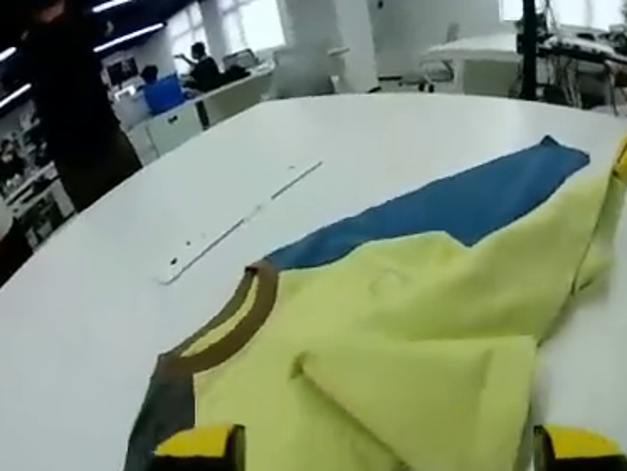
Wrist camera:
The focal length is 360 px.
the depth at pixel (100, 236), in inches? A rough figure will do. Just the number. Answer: 23
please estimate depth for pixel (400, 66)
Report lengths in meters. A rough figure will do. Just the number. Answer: 4.54
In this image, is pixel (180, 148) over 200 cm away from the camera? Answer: No.
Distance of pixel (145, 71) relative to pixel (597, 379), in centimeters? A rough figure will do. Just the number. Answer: 470
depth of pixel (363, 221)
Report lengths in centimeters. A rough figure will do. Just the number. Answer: 36
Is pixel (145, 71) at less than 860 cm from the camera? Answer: Yes.
